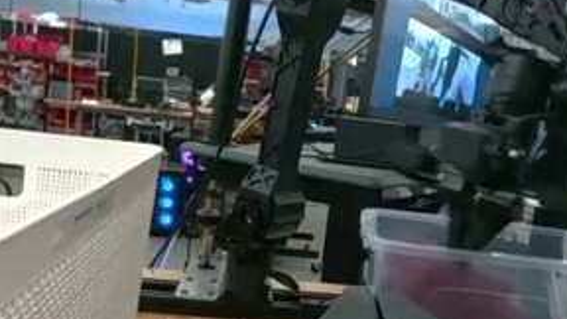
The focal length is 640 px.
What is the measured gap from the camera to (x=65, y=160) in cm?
49.1

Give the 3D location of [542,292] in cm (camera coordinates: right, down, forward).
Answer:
(24.0, 12.3, 57.0)

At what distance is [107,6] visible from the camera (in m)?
5.273

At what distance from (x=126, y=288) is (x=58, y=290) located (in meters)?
0.170

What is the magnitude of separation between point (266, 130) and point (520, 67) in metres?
0.301

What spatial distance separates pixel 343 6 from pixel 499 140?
251 millimetres

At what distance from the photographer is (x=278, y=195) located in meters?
0.735

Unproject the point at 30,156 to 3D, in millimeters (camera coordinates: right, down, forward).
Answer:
(-190, -1, 491)

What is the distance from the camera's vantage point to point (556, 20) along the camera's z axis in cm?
53.4

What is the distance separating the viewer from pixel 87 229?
29.1 cm

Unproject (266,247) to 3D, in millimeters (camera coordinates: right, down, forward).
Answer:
(-19, 105, 757)

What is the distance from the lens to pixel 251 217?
745mm

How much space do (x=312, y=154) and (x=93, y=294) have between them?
0.936 m

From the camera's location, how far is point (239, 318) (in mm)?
727

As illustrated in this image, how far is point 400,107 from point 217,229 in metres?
0.522

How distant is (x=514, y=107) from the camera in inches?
21.33

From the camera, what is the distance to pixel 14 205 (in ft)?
1.625

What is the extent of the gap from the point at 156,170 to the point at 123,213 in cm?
10.2
